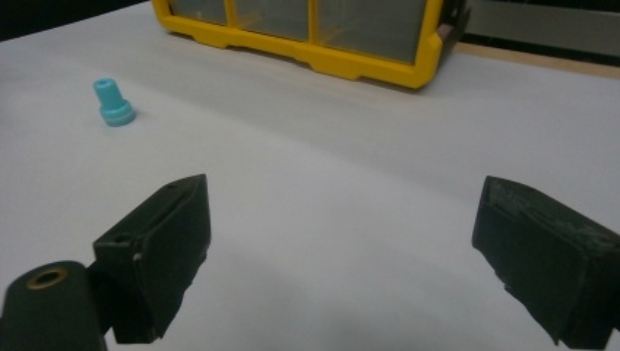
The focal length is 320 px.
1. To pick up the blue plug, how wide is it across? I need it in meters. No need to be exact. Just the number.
0.02
